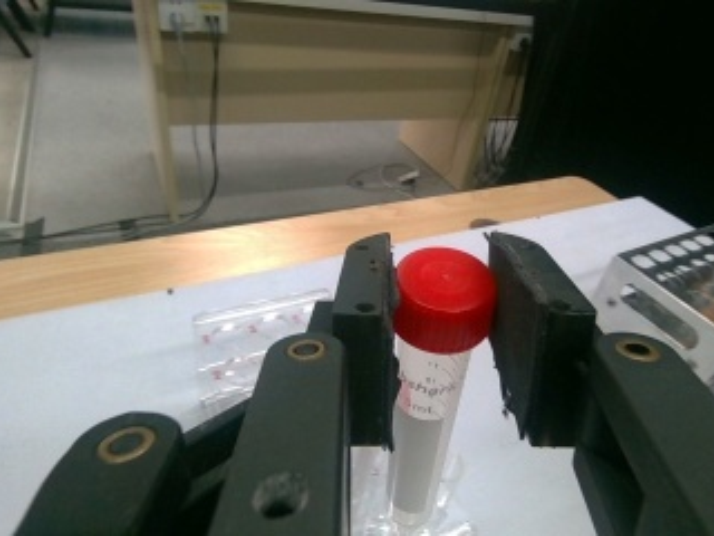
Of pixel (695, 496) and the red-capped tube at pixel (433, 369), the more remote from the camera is the red-capped tube at pixel (433, 369).
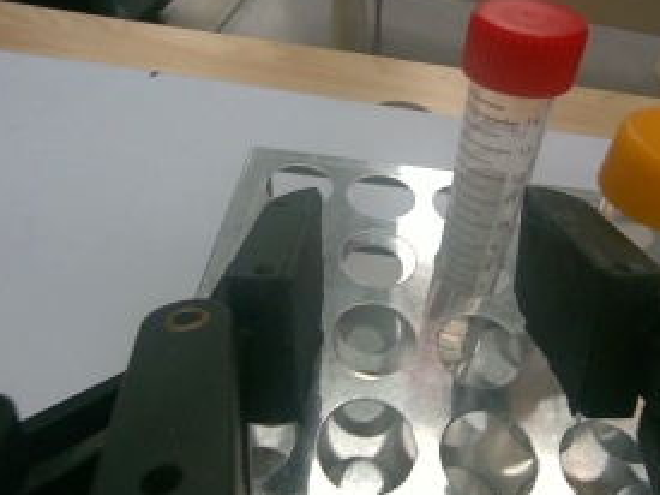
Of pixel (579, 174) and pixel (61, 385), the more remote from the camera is pixel (579, 174).
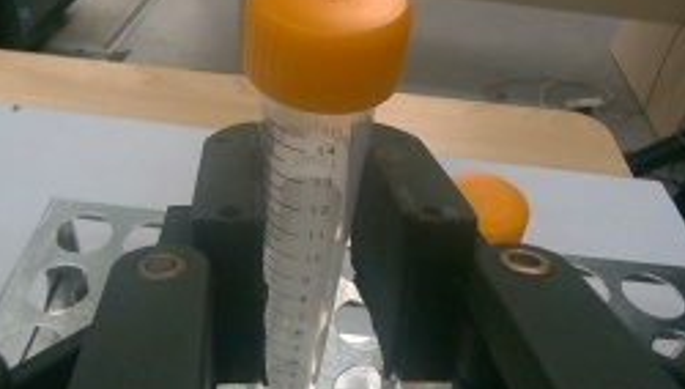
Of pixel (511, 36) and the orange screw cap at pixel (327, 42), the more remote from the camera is pixel (511, 36).
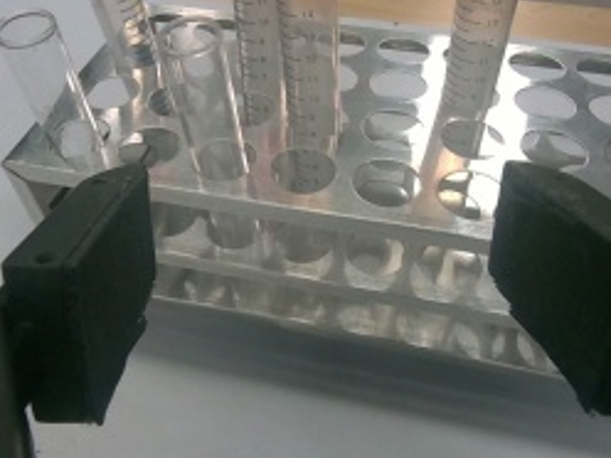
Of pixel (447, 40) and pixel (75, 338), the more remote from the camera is pixel (447, 40).
